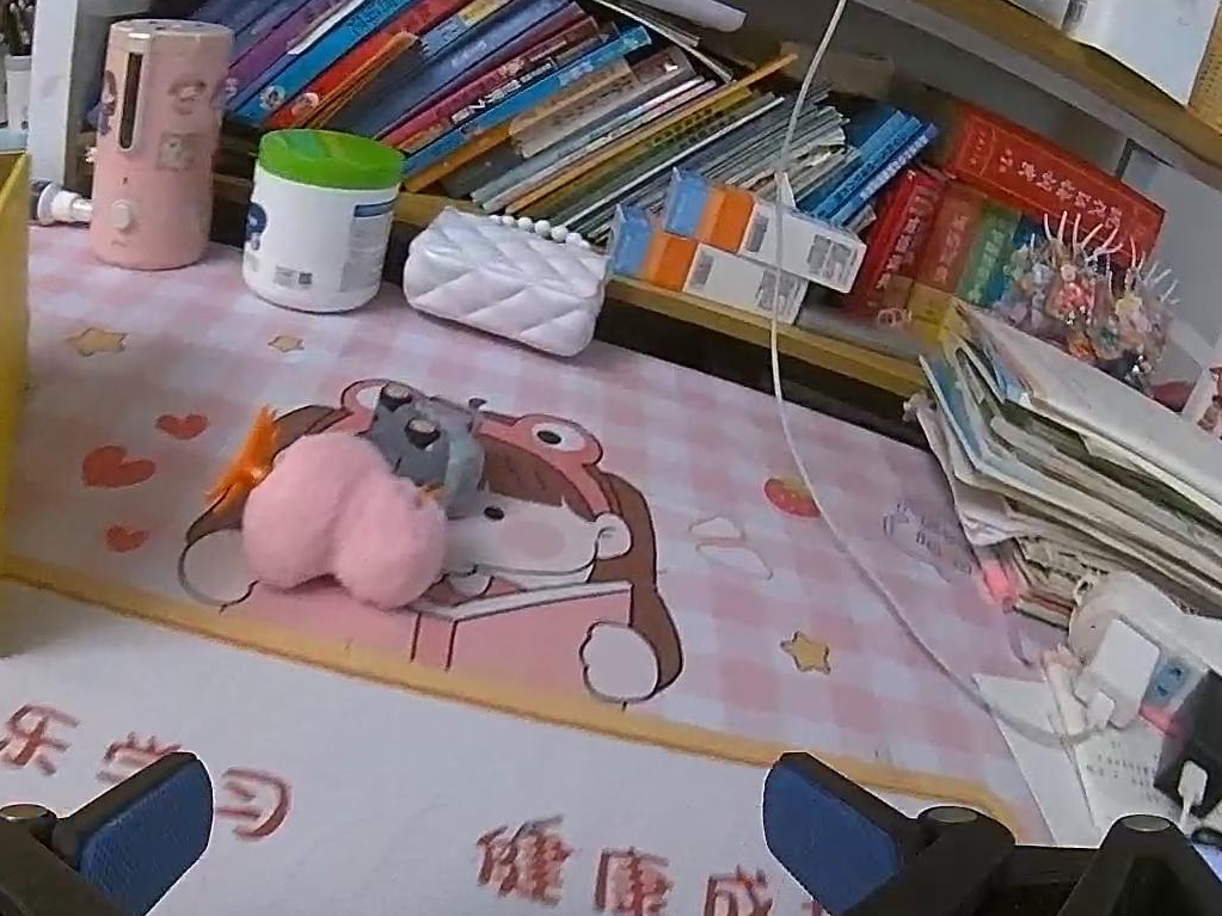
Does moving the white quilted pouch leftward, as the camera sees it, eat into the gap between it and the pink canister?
Yes.
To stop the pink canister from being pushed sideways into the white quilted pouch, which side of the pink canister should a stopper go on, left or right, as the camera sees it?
Right.
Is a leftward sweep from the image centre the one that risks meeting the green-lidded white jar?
Yes.
